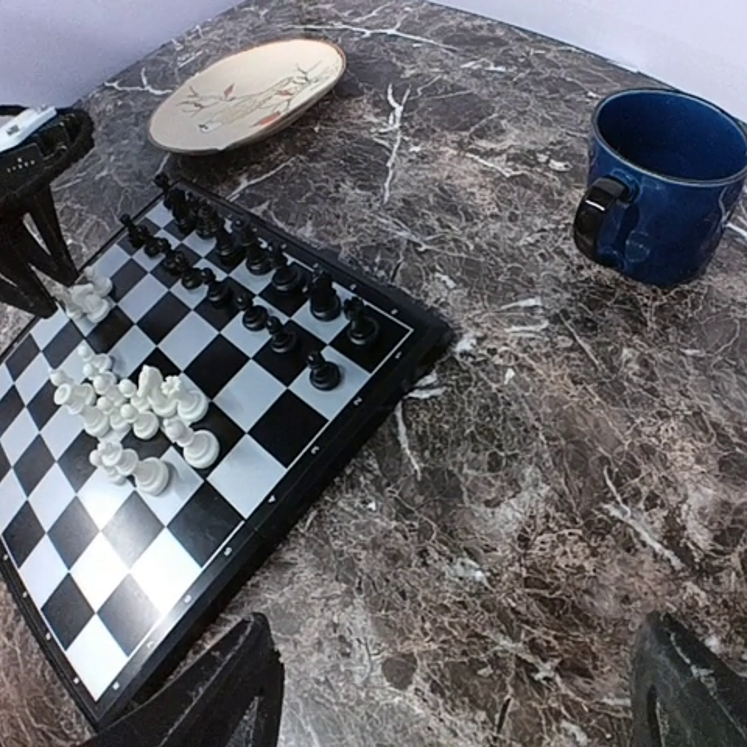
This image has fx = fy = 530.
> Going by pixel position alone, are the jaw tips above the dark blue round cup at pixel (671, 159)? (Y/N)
N.
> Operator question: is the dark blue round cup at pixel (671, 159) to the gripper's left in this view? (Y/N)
N.
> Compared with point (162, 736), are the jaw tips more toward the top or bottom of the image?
Top.
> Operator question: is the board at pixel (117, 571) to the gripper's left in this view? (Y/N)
Y.
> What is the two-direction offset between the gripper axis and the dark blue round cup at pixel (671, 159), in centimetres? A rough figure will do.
Right by 13 centimetres, up by 8 centimetres.
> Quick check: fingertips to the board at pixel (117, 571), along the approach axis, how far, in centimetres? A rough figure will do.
9 centimetres.
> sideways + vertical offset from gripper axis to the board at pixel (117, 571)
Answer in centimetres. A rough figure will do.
Left by 17 centimetres, down by 10 centimetres.
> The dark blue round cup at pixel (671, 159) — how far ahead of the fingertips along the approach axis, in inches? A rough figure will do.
10 inches.
